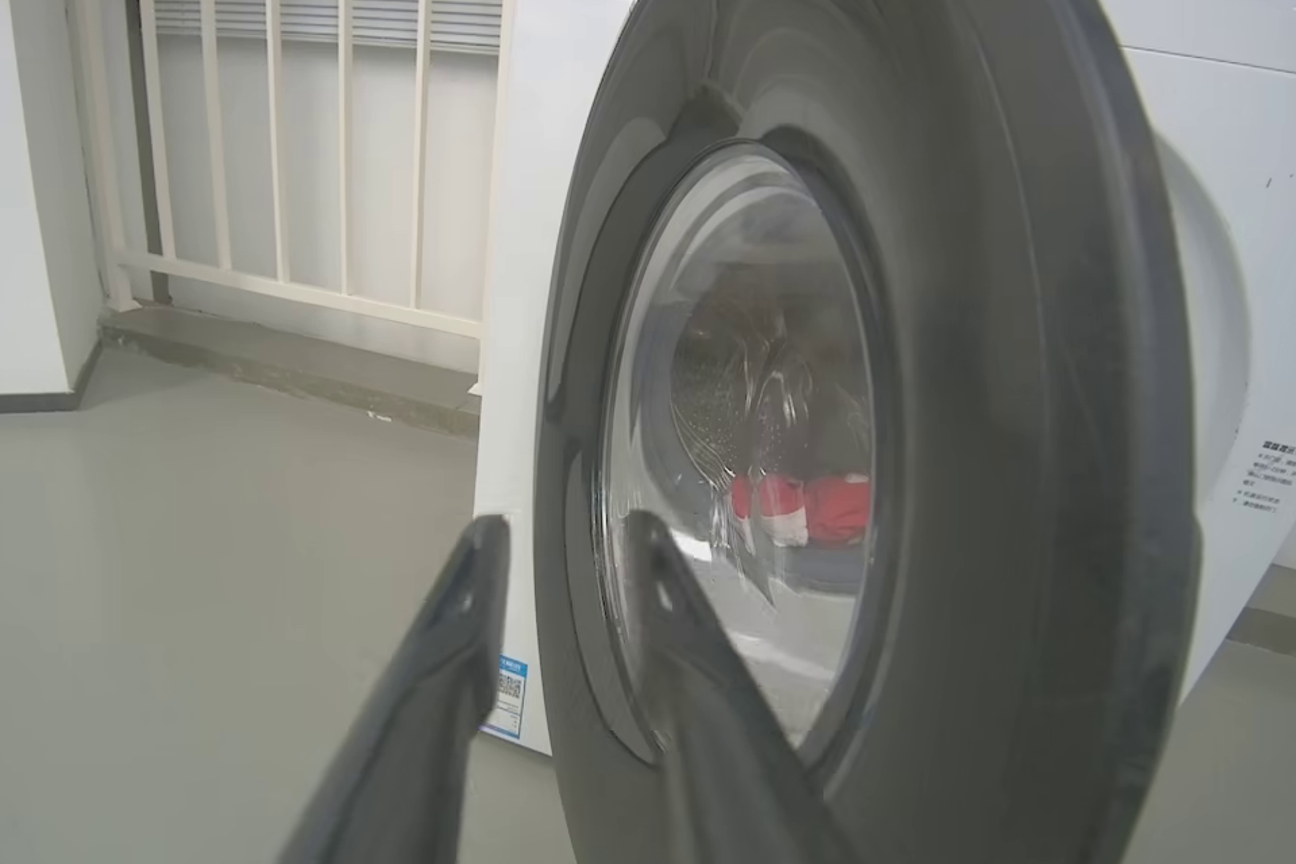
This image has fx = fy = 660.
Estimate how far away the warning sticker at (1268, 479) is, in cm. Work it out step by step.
Actual span ≈ 4.5 cm
Endpoints: (1253, 509), (1287, 445)
Apparent span = √((1287 − 1253)² + (509 − 445)²) = 72 px
Depth = focal length × actual span / apparent span = 660 × 4.5 / 72 = 41.2 cm
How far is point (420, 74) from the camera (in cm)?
137.0
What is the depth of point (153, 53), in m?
1.515
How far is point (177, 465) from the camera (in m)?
1.267
